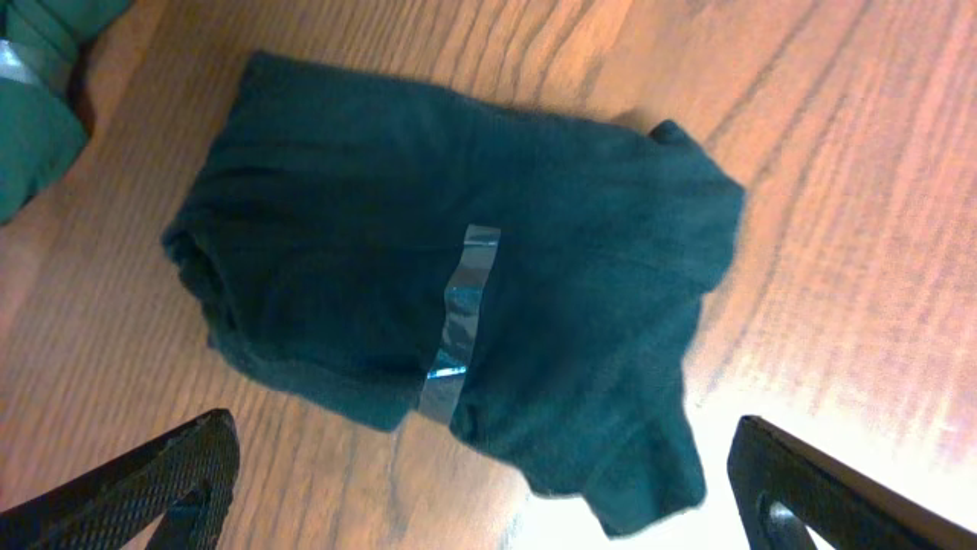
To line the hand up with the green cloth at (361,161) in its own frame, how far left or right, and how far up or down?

Left 4.3cm and up 3.5cm

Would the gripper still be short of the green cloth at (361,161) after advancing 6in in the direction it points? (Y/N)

N

